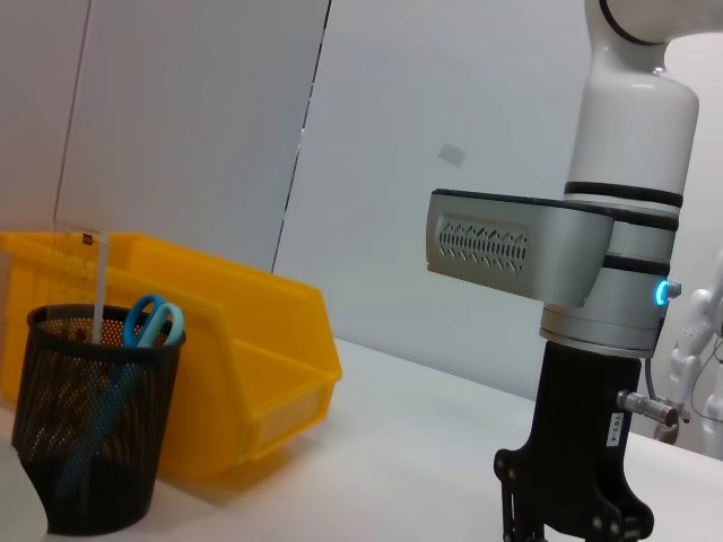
[INFO] more remote of the surface at (430, 33) and the surface at (267, 488): The surface at (430, 33).
[INFO] deeper of the surface at (57, 20) and the surface at (679, 306): The surface at (679, 306).
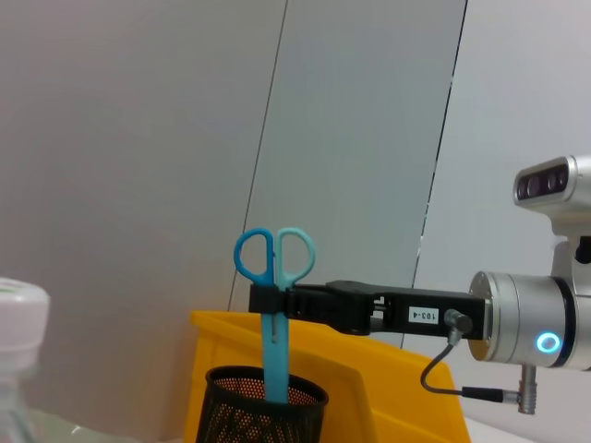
[INFO] more remote of the scissors at pixel (276, 358) and the back wall at pixel (139, 138): The back wall.
[INFO] deeper of the surface at (216, 353) and the surface at (388, 102): The surface at (388, 102).
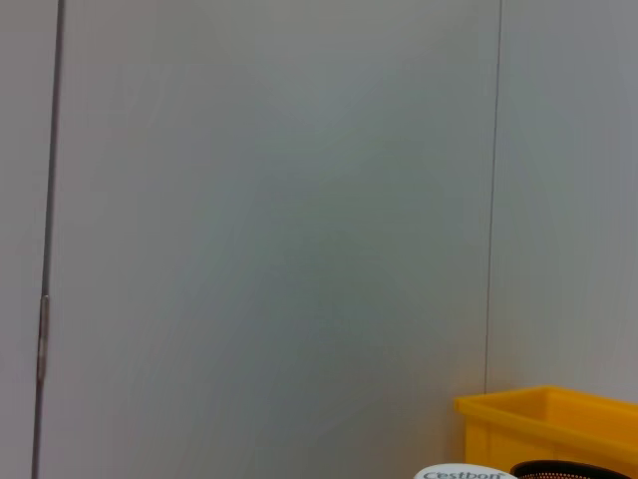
[INFO] more remote of the surface at (286, 56) and the surface at (96, 438): The surface at (286, 56).
[INFO] deeper of the surface at (568, 414) and the surface at (620, 372): The surface at (620, 372).
